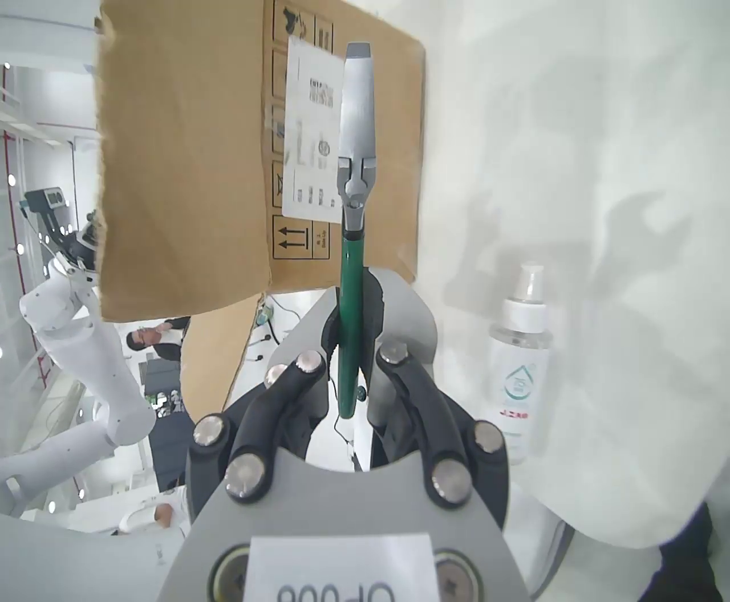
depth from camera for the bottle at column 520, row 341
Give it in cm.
approximately 17.3 centimetres
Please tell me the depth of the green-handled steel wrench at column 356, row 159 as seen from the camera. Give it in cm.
approximately 9.0 centimetres
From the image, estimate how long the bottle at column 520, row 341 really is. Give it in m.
approximately 0.146 metres
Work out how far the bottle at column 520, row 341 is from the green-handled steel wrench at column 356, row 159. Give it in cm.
approximately 15.6 centimetres
